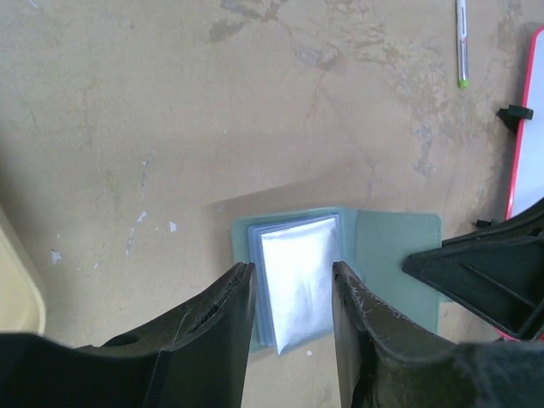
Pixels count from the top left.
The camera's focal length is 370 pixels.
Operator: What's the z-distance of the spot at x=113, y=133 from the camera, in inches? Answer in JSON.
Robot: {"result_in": 9.9}
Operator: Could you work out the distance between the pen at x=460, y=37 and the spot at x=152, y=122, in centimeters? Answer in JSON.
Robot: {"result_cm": 36.3}
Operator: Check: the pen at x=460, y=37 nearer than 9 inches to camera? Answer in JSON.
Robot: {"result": false}
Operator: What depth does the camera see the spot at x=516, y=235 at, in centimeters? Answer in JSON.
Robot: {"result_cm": 20.7}
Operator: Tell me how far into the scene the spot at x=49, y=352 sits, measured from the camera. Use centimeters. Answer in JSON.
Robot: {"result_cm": 3.8}
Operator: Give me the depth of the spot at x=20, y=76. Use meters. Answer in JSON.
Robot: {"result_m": 0.230}
